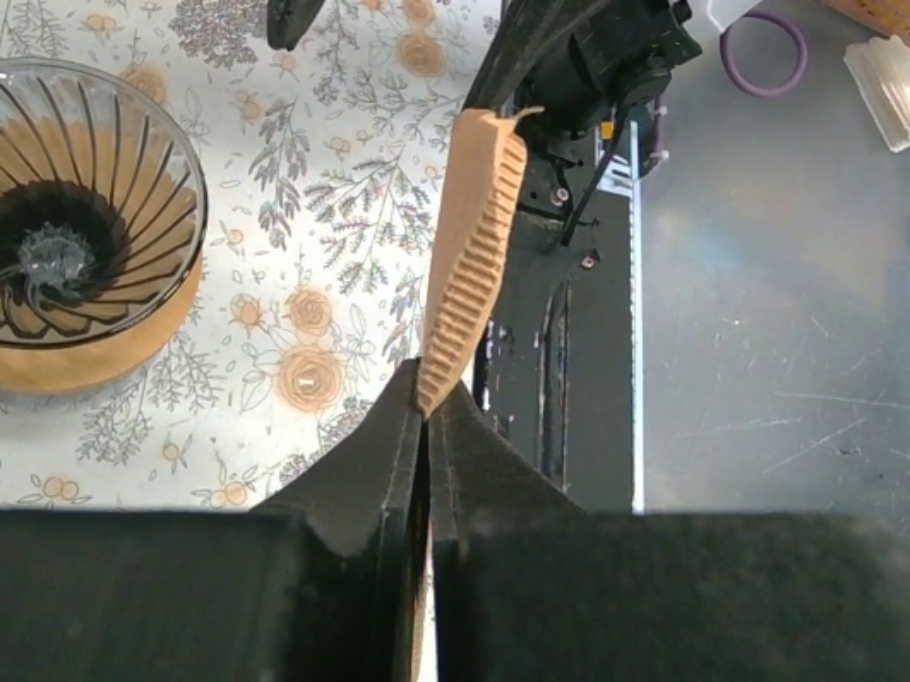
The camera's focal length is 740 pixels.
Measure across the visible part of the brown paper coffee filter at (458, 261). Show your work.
True size ≈ 1.3 cm
Endpoints: (432, 257), (503, 270)
Apparent size = √((503 - 432)² + (270 - 257)²) = 72 px
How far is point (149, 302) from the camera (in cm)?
26.5
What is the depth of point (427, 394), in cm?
11.6
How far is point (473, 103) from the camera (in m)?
0.137
